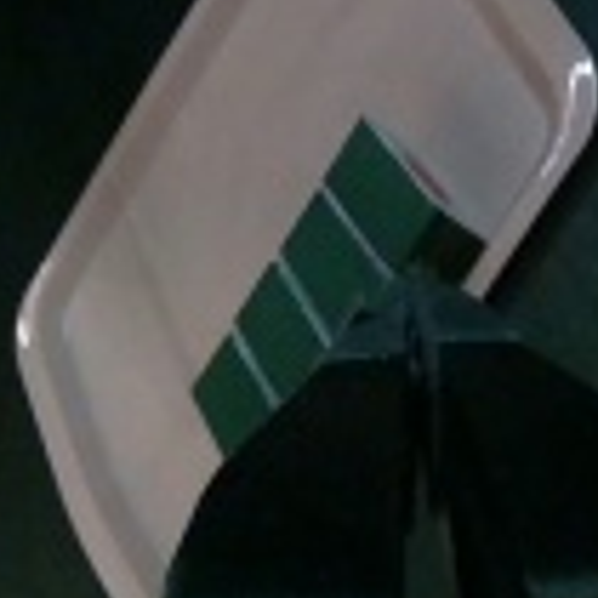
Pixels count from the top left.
Is the separation between the pink tray at (x=264, y=59) and the camera under 80 cm?
yes
Looking at this photo, what's the depth of the spot at pixel (x=213, y=25) (cm)? Roughly is fine.
35 cm
Need to know the nearer one: the spot at pixel (x=543, y=390) or the spot at pixel (x=145, y=76).
the spot at pixel (x=543, y=390)
what is distance of the spot at pixel (x=224, y=185) to the camera
(Unit: cm) Roughly is fine.
34 cm
Tell me the distance between the camera and the spot at pixel (x=116, y=578). (Unit: cm) Roughly is fine.
34 cm
Distance from camera to the spot at pixel (x=14, y=481): does it exceed 20 cm?
yes
I want to know how far the spot at pixel (x=65, y=350) is from the camera. (Unit: cm) Roughly is fine.
38 cm
